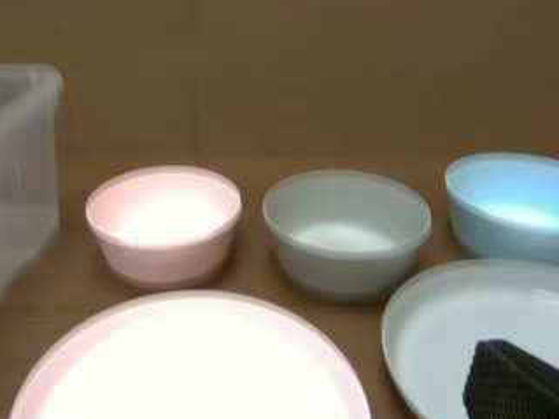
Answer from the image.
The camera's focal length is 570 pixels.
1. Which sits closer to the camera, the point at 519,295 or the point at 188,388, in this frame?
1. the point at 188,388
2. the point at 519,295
1.
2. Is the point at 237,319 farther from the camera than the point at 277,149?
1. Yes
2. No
2.
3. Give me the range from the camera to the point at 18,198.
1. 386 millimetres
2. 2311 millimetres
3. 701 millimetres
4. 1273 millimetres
1.
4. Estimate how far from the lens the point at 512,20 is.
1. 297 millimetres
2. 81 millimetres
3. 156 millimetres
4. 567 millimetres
4.
